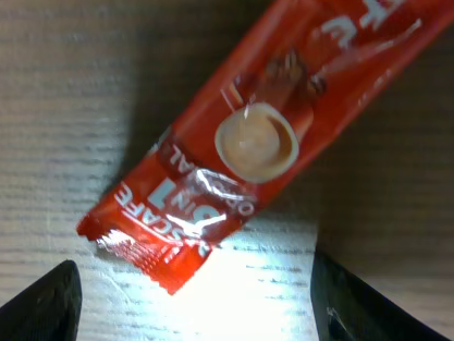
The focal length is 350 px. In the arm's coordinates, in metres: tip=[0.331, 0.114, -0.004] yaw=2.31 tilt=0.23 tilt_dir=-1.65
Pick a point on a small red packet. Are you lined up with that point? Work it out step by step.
Small red packet: at (354, 17)
Going straight down, the gripper lands at: (190, 288)
Error right in the picture ≈ 0.032 m
Error up in the picture ≈ 0.067 m
Picture right, in the arm's axes = (cos(yaw), sin(yaw)) = (cos(2.31), sin(2.31)) = (-0.674, 0.739)
Picture up, in the arm's axes = (-sin(yaw), cos(yaw)) = (-0.739, -0.674)
Move = error right · picture right + error up · picture up = 0.032 · (-0.674, 0.739) + 0.067 · (-0.739, -0.674) = (-0.071, -0.022) m
New position = tip + move = (0.331, 0.114) + (-0.071, -0.022) = (0.260, 0.092) m
Distance to move = √((-0.071)² + (-0.022)²) = 0.074 m
Lined up (within 0.02 m)? 0.074 ≥ 0.02, so no
